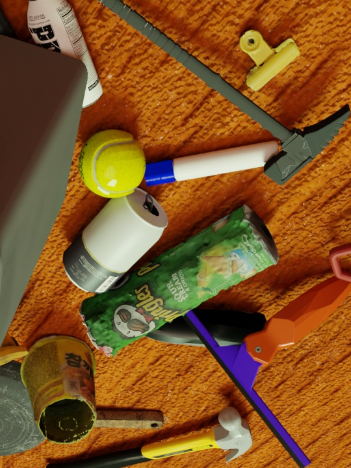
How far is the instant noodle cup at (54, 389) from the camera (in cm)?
73.2
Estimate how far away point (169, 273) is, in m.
0.618
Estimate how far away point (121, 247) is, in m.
0.597
